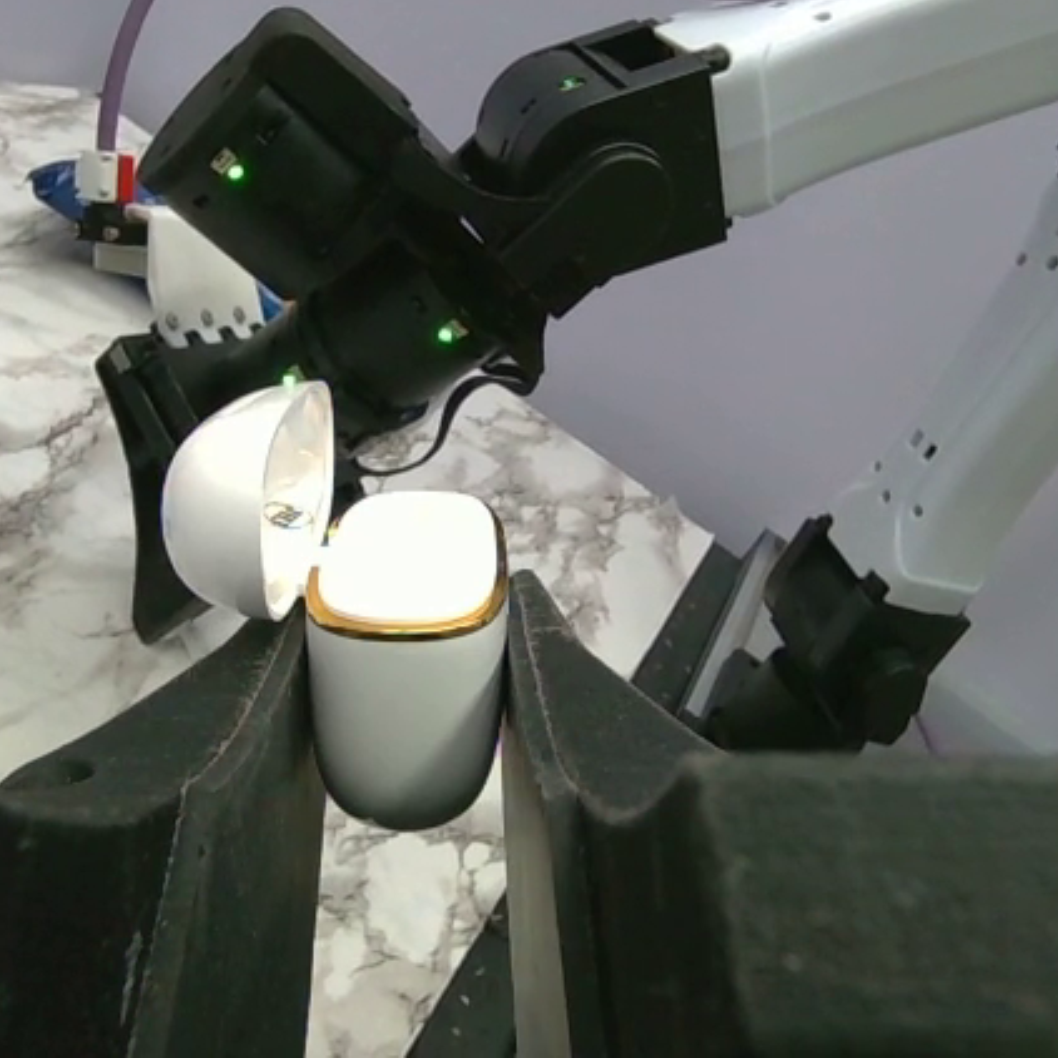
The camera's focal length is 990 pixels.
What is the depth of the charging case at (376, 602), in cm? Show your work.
Actual span ≈ 5.0 cm
Opposite edges: (238, 403), (491, 769)
Span in pixels = √((491 - 238)² + (769 - 403)²) = 445 px
Distance from the camera = focal length × actual span / span in pixels = 990 × 5.0 / 445 = 11.1 cm
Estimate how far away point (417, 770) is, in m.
0.104
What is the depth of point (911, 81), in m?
0.300
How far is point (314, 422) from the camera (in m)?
0.131
